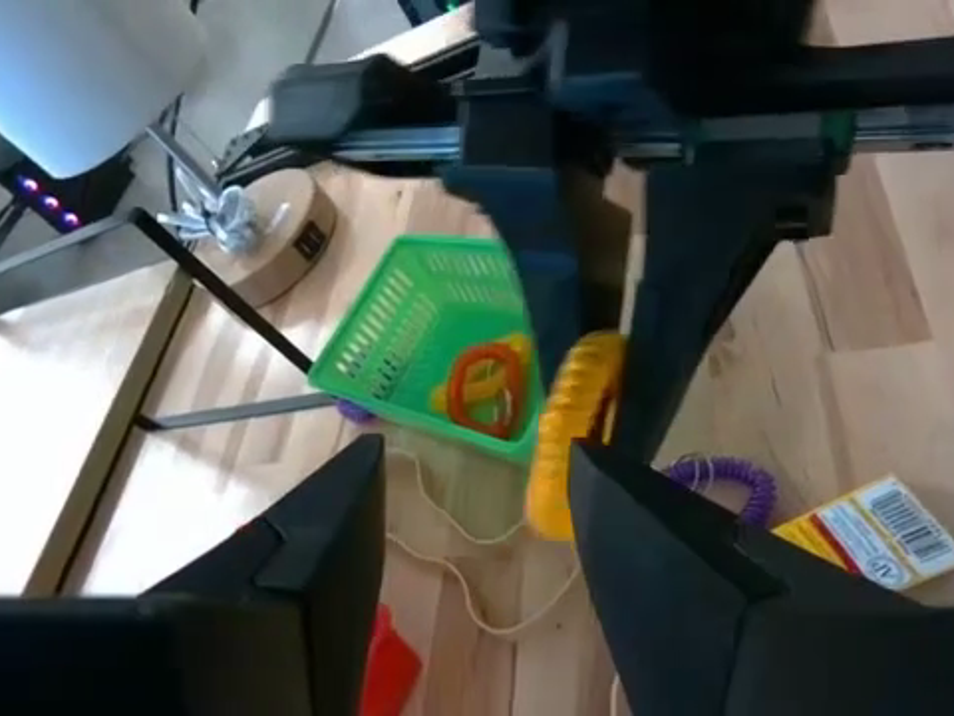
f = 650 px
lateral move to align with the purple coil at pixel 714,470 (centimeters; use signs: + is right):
12.0
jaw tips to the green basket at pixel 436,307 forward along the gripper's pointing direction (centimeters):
31.6
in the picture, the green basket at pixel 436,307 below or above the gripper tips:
above
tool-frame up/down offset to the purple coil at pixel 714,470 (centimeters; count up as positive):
-8.4
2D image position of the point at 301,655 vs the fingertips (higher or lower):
lower
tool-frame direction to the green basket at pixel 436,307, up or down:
down
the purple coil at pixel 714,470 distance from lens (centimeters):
28.1
